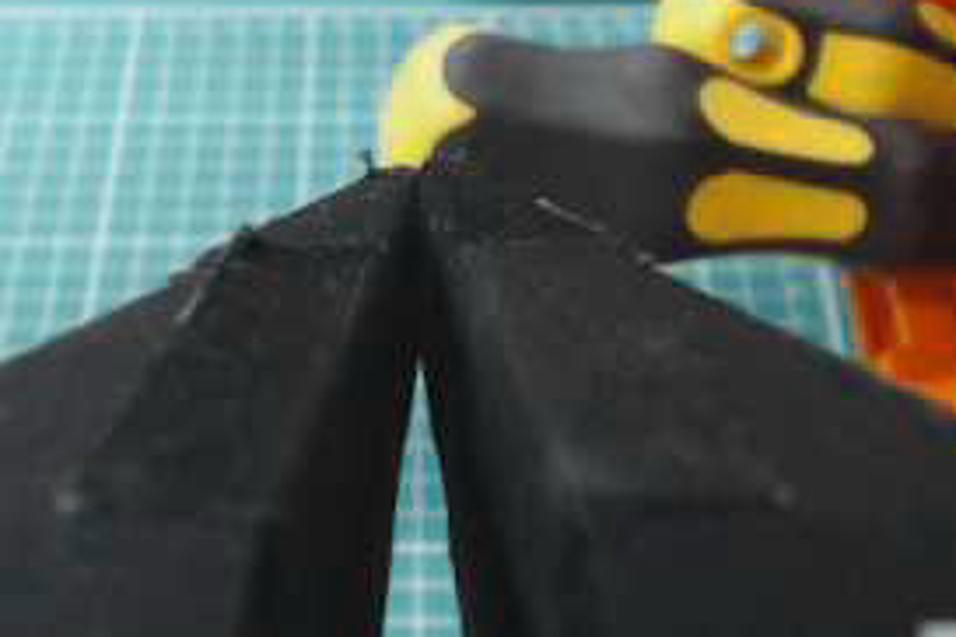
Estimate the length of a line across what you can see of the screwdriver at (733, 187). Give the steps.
Actual size ~ 2.3 cm
Opposite edges: (720, 249), (756, 89)
Apparent size = sqrt((756 - 720)**2 + (249 - 89)**2) = 164 px
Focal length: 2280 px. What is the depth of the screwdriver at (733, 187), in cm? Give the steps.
Distance from the camera = focal length * actual size / apparent size = 2280 * 2.3 / 164 = 32.0 cm
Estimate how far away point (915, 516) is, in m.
0.083
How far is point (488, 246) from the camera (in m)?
0.126
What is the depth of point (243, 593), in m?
0.083
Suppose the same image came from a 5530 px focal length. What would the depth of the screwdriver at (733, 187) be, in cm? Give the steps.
Distance from the camera = focal length * actual size / apparent size = 5530 * 2.3 / 164 = 77.6 cm
